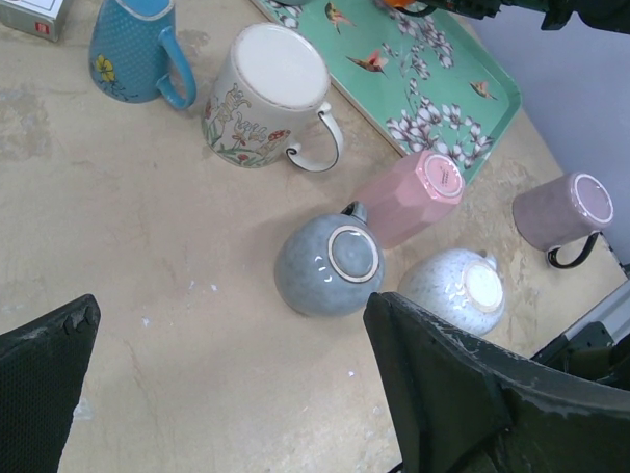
A box must be placed so both the floral mug at (266, 101) and the blue dotted mug at (134, 51) are to its left in the image. Which one should it sit just beside, the floral mug at (266, 101) or the blue dotted mug at (134, 51)? the floral mug
If this photo were rotated 180 degrees, would the yellow flower at (104, 67) end up left of centre? no
If the blue dotted mug at (134, 51) gets towed away from the middle of the image, which side goes first, left or right? left
If the yellow flower at (104, 67) is towed to the left on screen, is it being pulled toward the floral mug at (266, 101)? no
